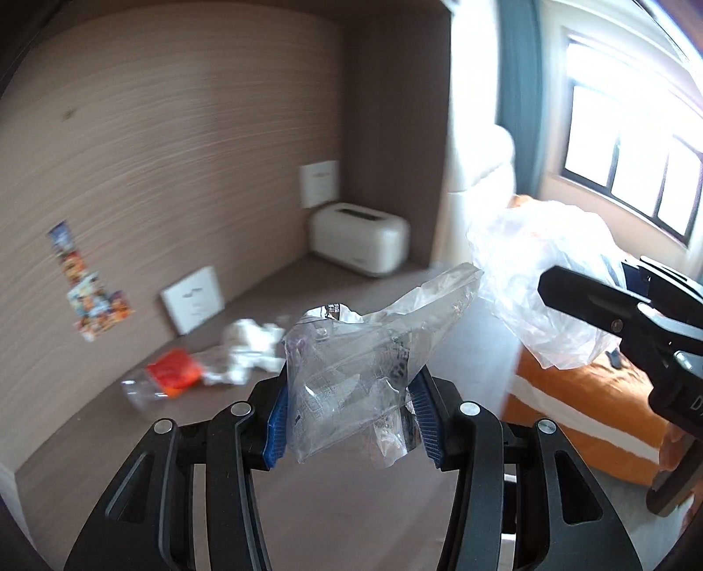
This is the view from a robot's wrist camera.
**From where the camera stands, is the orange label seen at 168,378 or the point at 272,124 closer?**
orange label seen at 168,378

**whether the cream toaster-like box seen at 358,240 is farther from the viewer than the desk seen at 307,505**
yes

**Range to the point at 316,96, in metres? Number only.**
0.391

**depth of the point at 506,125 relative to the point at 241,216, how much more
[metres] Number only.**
1.230

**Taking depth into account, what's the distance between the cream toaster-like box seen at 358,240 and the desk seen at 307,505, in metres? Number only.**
0.399

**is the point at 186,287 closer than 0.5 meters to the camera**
yes

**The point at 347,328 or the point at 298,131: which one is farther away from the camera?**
point at 298,131

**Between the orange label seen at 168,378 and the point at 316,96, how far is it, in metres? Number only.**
0.499

